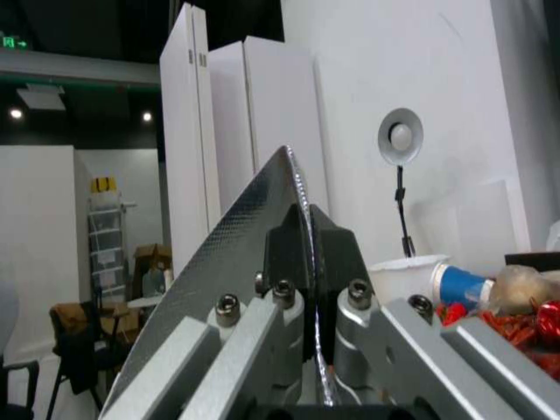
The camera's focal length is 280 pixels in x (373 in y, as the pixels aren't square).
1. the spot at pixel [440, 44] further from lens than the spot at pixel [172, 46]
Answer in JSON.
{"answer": false}
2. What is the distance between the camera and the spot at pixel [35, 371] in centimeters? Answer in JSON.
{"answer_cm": 172}
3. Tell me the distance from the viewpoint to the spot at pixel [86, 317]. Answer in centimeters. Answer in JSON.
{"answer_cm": 236}
